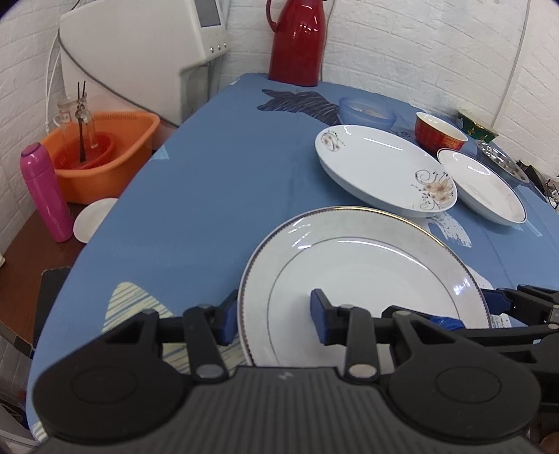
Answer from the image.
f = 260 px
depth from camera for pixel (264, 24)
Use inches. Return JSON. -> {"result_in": 22.6}
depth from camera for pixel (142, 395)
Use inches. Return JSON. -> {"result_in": 1.8}
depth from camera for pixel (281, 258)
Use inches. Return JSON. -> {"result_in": 6.6}
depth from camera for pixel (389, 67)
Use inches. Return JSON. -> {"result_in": 25.2}
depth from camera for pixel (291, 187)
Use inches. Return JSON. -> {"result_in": 10.5}
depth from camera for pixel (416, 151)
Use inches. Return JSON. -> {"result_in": 12.9}
